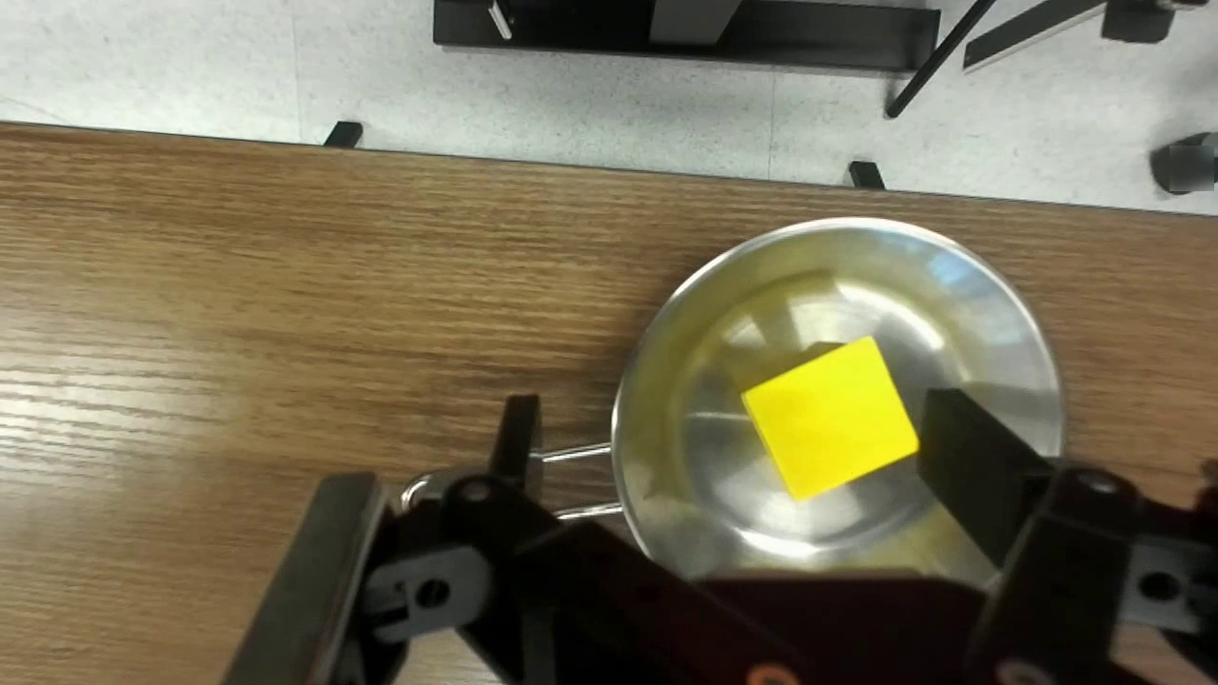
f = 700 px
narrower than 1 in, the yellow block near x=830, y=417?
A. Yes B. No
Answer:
B
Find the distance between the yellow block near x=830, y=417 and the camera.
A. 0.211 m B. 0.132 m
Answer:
A
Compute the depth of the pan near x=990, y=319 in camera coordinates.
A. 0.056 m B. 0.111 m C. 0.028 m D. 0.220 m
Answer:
D
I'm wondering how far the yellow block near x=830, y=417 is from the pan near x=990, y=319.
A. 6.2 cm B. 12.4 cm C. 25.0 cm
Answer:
A
